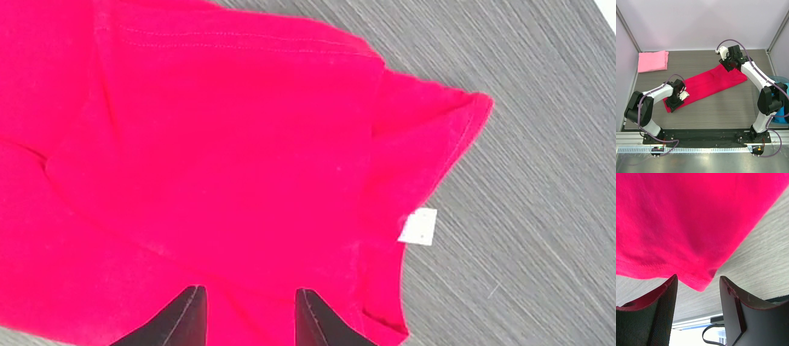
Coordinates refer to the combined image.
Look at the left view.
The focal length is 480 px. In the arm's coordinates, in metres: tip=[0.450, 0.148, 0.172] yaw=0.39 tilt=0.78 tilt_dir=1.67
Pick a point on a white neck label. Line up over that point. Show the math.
White neck label: pixel (419, 226)
Where the gripper would land: (184, 237)
Gap right in the picture ≈ 0.163 m
Gap up in the picture ≈ 0.005 m
Picture right, in the arm's axes = (cos(yaw), sin(yaw)) = (cos(0.39), sin(0.39)) = (0.925, 0.380)
Picture up, in the arm's axes = (-sin(yaw), cos(yaw)) = (-0.380, 0.925)
Move = gap right × picture right + gap up × picture up = 0.163 × (0.925, 0.380) + 0.005 × (-0.380, 0.925) = (0.149, 0.067) m
New position = tip + move = (0.450, 0.148) + (0.149, 0.067) = (0.599, 0.215) m
Length of the move = √(0.149² + 0.067²) = 0.163 m
Lined up already (within 0.02 m)? 0.163 ≥ 0.02, so no
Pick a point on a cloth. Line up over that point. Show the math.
Cloth: pixel (220, 133)
Where the gripper would land: (184, 237)
Gap right in the picture ≈ 0.021 m
Gap up in the picture ≈ 0.063 m
Picture right, in the arm's axes = (cos(yaw), sin(yaw)) = (cos(0.39), sin(0.39)) = (0.925, 0.380)
Picture up, in the arm's axes = (-sin(yaw), cos(yaw)) = (-0.380, 0.925)
Move = gap right × picture right + gap up × picture up = 0.021 × (0.925, 0.380) + 0.063 × (-0.380, 0.925) = (-0.005, 0.066) m
New position = tip + move = (0.450, 0.148) + (-0.005, 0.066) = (0.445, 0.214) m
Length of the move = √((-0.005)² + 0.066²) = 0.066 m
Lined up already (within 0.02 m)? 0.066 ≥ 0.02, so no
